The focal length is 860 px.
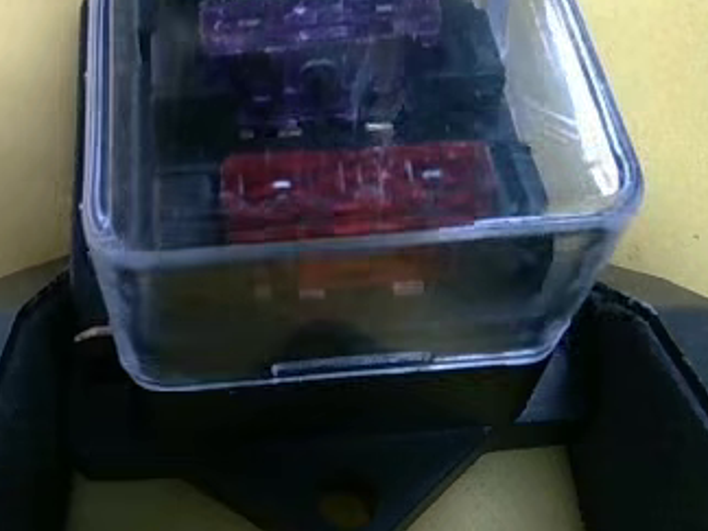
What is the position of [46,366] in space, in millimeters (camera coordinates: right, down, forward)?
(-27, 9, 74)

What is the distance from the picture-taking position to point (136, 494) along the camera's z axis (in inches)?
3.20

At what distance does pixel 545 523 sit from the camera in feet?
0.28

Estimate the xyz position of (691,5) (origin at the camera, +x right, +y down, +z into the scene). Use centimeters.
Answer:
(4.3, -3.4, 11.5)

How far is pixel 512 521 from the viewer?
86 mm

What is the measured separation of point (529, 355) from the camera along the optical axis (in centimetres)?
7.3

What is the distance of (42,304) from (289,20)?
3.4 centimetres

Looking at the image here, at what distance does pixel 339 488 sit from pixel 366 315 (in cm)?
2.0

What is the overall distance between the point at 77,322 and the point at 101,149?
0.02 meters

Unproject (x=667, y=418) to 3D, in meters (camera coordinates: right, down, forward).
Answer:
(0.024, 0.012, 0.071)

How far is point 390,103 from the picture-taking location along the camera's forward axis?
0.07 meters

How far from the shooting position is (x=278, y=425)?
0.245ft

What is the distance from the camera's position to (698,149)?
105 millimetres

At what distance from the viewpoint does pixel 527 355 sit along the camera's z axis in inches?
2.88

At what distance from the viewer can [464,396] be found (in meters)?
0.08

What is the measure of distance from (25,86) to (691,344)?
0.260ft

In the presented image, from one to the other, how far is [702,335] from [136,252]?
0.152ft
